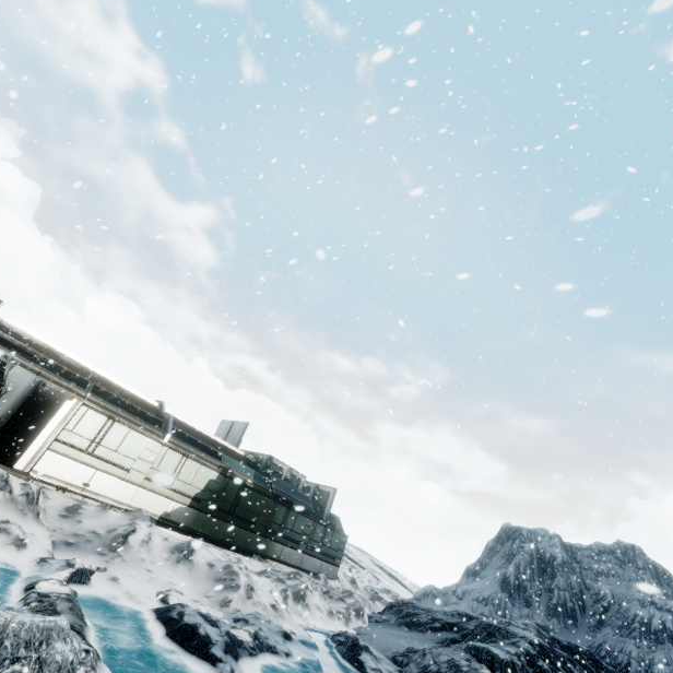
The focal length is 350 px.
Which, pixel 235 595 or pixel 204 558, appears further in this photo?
pixel 204 558

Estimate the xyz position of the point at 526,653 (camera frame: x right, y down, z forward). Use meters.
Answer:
(6.55, 11.01, 12.29)

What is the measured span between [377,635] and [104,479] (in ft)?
43.3

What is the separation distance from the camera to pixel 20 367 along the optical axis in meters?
11.3

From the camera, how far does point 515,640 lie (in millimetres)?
13033

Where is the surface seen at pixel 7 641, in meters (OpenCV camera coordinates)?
(-3.77, 3.50, 4.00)

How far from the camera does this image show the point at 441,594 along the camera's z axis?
31456 millimetres

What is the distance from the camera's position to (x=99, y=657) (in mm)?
5022

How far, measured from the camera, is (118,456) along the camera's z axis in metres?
13.7

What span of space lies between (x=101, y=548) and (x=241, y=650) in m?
4.85

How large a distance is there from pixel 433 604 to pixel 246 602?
2690 centimetres

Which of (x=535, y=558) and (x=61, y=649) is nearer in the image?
(x=61, y=649)

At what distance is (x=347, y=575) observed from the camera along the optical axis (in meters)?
29.7

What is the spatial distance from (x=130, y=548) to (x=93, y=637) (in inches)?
186

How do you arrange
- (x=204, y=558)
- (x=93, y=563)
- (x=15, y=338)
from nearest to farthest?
1. (x=93, y=563)
2. (x=204, y=558)
3. (x=15, y=338)

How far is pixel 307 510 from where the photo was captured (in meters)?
20.1

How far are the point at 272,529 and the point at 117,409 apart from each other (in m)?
10.3

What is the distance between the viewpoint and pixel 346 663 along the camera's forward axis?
1035cm

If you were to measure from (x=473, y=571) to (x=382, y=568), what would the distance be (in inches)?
840

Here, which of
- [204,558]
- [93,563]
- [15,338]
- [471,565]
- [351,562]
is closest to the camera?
[93,563]

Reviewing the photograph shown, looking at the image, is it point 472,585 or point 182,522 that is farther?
point 472,585

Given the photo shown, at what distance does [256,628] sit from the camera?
8.74 meters

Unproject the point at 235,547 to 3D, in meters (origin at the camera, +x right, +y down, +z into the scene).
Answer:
(-4.94, 10.33, 17.09)
